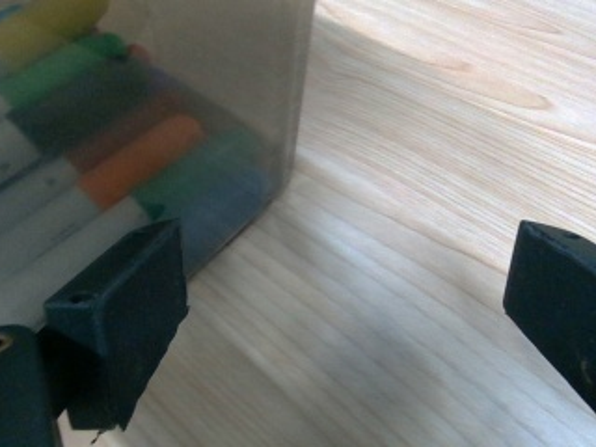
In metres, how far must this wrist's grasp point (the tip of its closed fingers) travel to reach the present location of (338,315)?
0.026

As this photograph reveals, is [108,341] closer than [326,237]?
Yes

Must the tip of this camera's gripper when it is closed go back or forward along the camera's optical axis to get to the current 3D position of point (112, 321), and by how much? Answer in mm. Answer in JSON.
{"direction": "back", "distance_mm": 46}

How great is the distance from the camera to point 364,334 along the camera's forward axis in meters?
0.125

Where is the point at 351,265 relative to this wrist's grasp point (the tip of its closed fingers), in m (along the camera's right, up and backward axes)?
(0.008, -0.006, -0.026)

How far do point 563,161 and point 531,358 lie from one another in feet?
0.292

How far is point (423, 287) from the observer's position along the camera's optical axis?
134 millimetres

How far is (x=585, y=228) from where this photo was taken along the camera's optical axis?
14.6 centimetres

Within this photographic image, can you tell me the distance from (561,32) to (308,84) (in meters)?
0.146

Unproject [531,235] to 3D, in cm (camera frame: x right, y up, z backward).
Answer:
(5.1, -0.3, -8.6)

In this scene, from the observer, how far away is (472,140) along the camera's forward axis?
17.1 centimetres

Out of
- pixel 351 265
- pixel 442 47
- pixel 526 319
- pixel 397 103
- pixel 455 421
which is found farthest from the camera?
pixel 442 47

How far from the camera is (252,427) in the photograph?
111 mm

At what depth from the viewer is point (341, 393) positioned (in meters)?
0.115

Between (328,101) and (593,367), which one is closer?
(593,367)

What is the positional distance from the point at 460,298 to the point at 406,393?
0.120ft

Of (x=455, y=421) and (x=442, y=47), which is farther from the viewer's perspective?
(x=442, y=47)

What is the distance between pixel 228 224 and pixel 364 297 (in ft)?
0.173

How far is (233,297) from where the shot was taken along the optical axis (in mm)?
132

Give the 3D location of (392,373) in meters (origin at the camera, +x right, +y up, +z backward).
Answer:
(0.028, -0.044, -0.118)

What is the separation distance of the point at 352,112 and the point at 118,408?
0.490 ft

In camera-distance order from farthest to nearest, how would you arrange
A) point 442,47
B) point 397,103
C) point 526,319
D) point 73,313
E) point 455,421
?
point 442,47
point 397,103
point 455,421
point 526,319
point 73,313

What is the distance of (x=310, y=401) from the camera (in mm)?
115

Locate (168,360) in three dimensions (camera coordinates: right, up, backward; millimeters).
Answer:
(-39, -41, -121)

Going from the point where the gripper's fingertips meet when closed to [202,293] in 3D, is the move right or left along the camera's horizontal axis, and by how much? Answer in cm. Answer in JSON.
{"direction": "left", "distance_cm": 4.2}

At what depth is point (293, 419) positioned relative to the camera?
11.2 centimetres

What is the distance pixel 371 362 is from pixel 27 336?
9.0 centimetres
